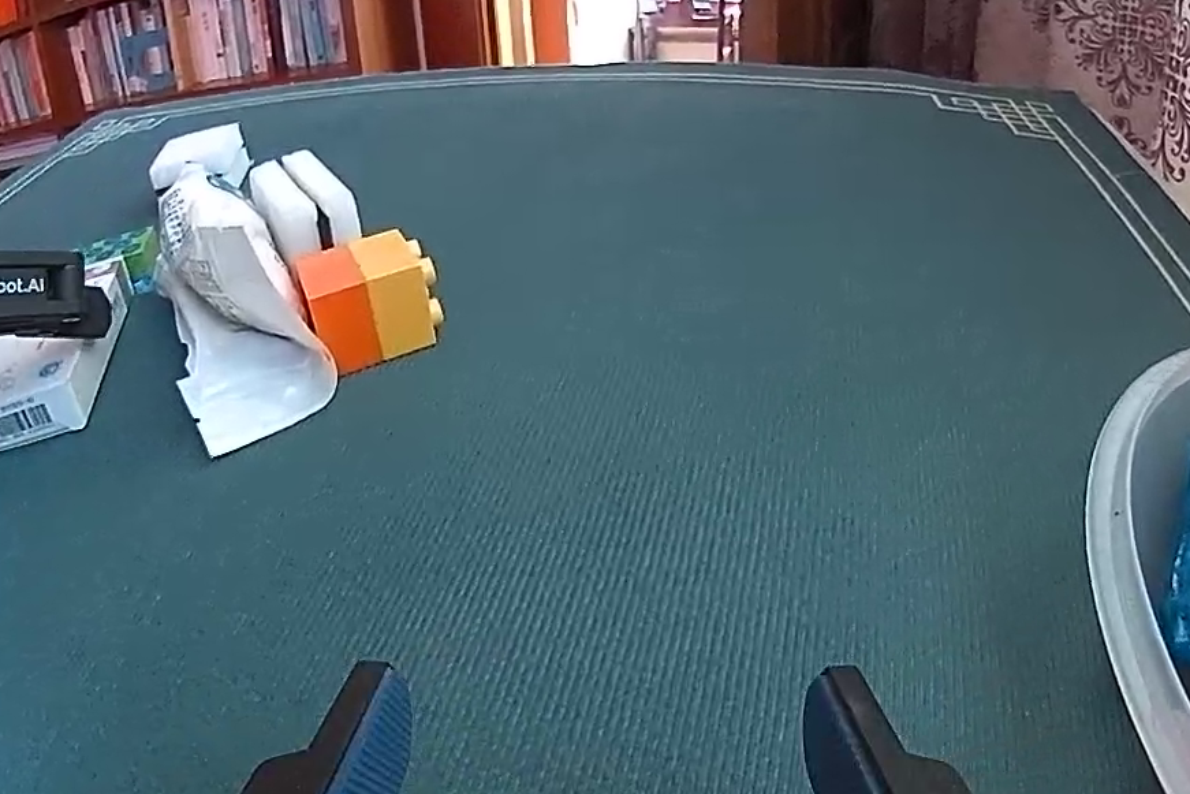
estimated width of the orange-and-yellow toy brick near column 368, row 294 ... 4.2 centimetres
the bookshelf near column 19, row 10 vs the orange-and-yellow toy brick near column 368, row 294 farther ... The bookshelf
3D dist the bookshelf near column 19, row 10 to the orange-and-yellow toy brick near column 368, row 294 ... 195.3 centimetres
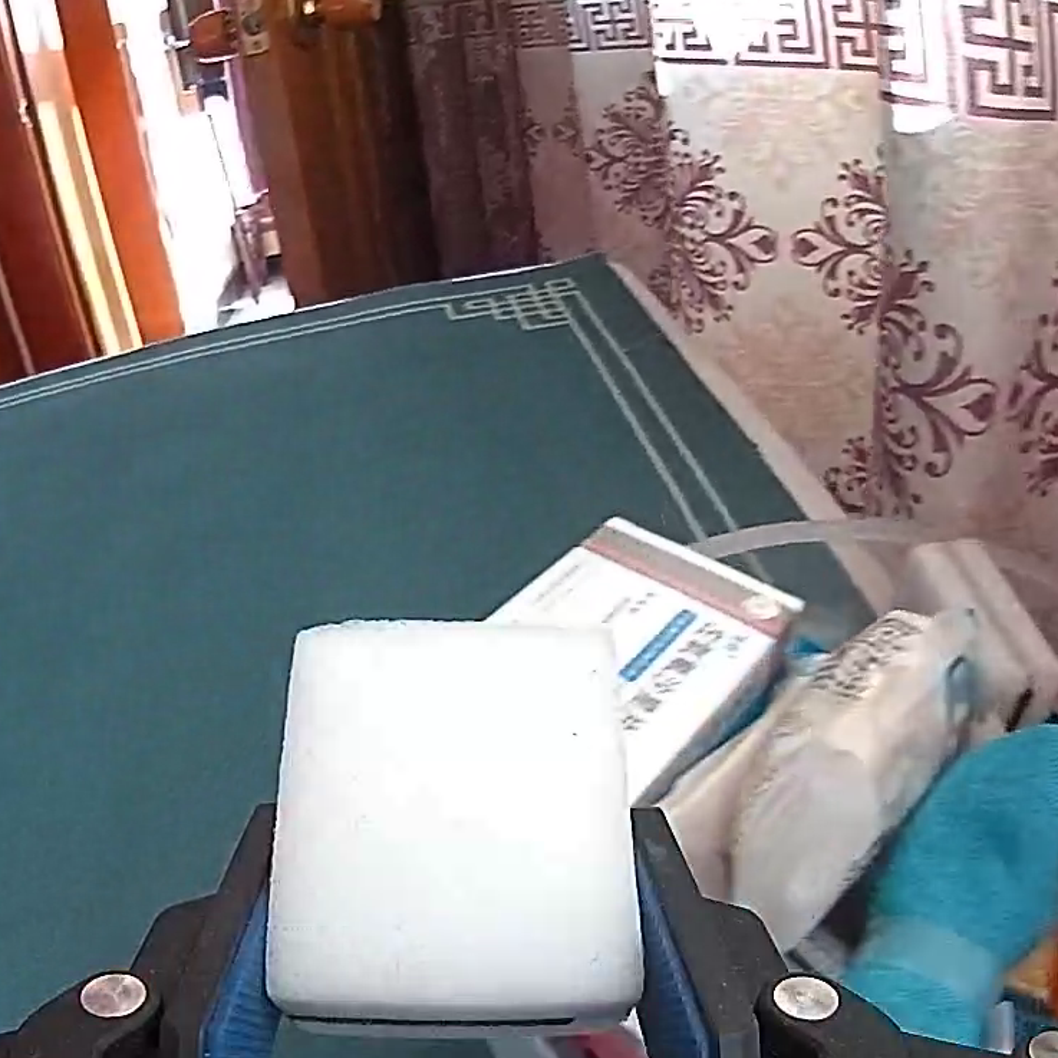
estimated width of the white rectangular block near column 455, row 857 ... 4.2 centimetres
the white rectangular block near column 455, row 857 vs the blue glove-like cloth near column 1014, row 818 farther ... The blue glove-like cloth
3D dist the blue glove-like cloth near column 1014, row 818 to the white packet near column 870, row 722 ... 4.0 centimetres
